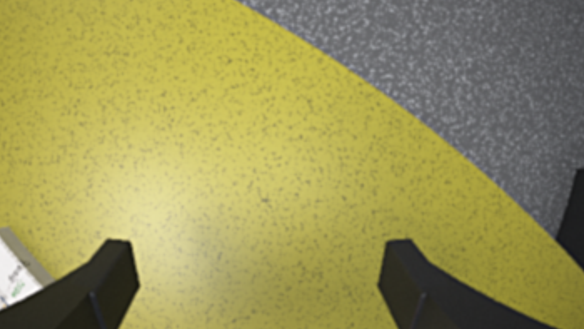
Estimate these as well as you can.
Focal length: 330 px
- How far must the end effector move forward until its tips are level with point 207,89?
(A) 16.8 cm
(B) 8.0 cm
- B
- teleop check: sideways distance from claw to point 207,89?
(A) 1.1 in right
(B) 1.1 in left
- B
